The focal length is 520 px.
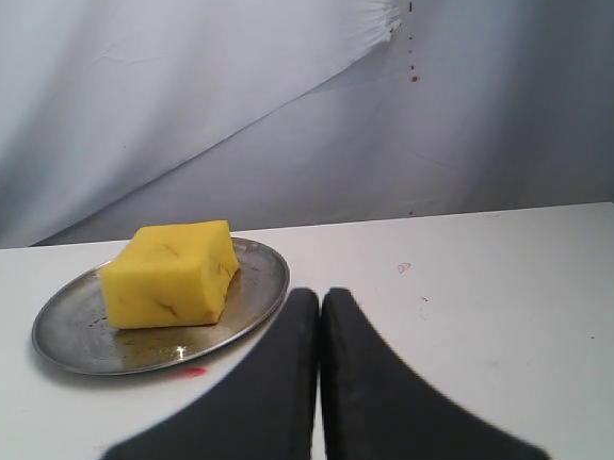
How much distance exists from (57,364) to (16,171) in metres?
0.591

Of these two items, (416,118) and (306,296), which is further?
(416,118)

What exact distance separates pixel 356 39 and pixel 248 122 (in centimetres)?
22.7

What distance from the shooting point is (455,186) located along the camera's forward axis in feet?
3.033

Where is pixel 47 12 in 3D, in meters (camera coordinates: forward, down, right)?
(0.802, -0.334, -0.397)

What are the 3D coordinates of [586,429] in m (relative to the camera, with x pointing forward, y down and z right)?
(0.366, 0.136, 0.191)

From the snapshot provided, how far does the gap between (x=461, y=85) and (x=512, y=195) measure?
0.711 feet

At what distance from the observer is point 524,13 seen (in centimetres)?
79.3

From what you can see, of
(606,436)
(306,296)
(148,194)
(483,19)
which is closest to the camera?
(306,296)

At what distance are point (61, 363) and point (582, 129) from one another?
819 millimetres

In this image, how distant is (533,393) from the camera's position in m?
0.400

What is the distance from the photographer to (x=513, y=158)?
89.1cm

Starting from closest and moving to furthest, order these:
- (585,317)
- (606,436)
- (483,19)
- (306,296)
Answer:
(306,296), (606,436), (585,317), (483,19)

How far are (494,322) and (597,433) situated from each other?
0.136m

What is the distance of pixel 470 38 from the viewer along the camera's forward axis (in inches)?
32.10

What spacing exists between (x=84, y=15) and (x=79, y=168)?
0.886 ft

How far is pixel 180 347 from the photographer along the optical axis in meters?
0.502

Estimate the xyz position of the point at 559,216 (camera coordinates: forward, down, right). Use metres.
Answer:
(0.663, -0.017, 0.317)

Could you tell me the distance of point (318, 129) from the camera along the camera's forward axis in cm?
90.3

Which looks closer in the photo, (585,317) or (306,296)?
(306,296)

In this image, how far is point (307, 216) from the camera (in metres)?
0.984

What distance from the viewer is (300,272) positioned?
610 mm

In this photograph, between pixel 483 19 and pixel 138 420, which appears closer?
pixel 138 420
